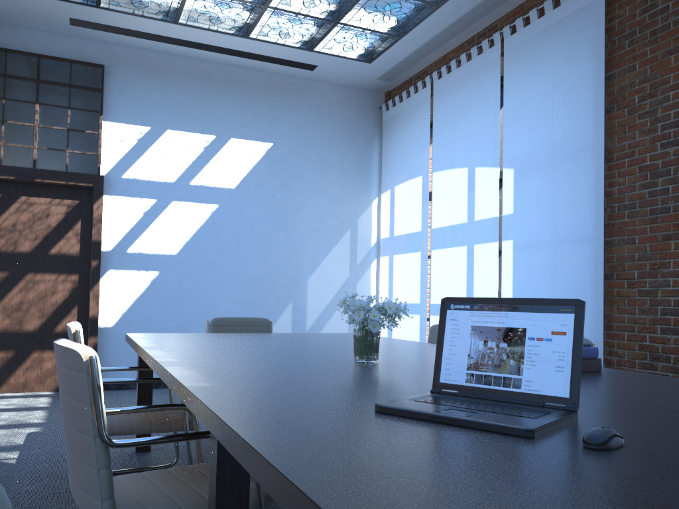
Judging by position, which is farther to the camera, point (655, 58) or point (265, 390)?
point (655, 58)

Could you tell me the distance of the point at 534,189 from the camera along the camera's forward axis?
5.29 metres

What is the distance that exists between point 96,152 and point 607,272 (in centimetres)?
544

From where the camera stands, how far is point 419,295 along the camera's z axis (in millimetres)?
7034

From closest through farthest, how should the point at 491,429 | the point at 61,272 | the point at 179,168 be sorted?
the point at 491,429
the point at 61,272
the point at 179,168

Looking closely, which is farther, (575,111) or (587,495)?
(575,111)

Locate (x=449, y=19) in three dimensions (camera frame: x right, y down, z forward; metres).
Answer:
(1.13, -2.66, 6.05)

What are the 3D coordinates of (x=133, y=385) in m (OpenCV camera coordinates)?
(-2.38, 1.24, 6.79)

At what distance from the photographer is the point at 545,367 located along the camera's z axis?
1.43 m

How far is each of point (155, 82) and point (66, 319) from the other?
2.94m

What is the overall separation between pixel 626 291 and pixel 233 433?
13.3ft

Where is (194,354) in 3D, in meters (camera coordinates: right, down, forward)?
(-0.67, 0.36, 2.71)

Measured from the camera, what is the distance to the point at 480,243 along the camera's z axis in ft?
19.6

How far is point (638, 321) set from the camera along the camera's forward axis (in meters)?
4.34

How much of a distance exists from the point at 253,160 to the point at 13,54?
2.82m

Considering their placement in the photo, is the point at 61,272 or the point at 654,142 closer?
the point at 654,142

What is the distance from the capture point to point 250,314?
24.2 feet

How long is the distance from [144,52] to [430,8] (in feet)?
11.1

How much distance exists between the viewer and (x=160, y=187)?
6.97 metres

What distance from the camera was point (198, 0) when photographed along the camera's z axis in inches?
229

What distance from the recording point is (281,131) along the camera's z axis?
7.60m

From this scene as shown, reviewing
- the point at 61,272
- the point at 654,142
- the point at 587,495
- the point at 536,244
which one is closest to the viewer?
the point at 587,495

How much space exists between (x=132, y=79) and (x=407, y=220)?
3.67 metres
